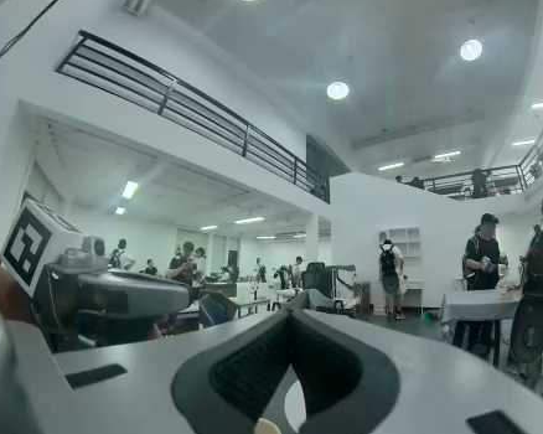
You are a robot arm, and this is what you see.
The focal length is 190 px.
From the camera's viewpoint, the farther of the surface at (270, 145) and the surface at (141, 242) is the surface at (141, 242).
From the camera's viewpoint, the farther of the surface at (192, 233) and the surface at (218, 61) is the surface at (192, 233).
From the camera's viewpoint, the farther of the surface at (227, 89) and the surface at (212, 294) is the surface at (227, 89).
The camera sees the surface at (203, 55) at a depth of 3.0 m.
